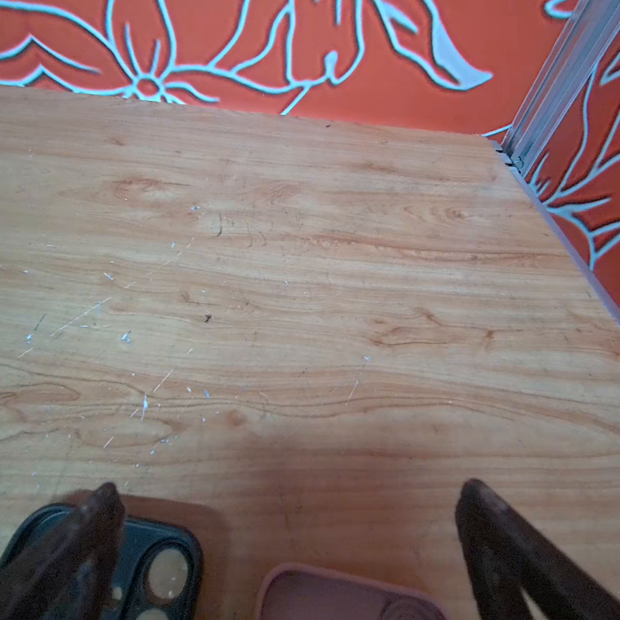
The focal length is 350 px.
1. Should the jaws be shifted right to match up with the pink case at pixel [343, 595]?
Yep
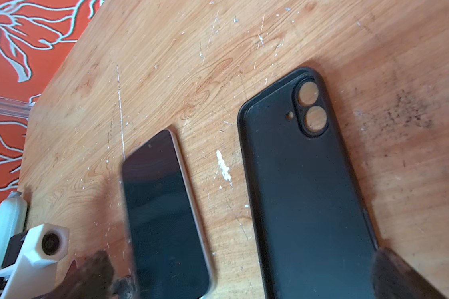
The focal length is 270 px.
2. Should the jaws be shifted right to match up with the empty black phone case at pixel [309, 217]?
Yep
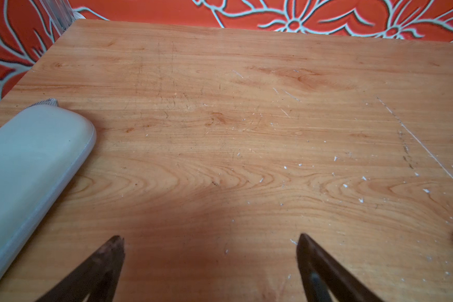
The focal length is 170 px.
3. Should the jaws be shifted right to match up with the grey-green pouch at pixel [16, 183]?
Nope
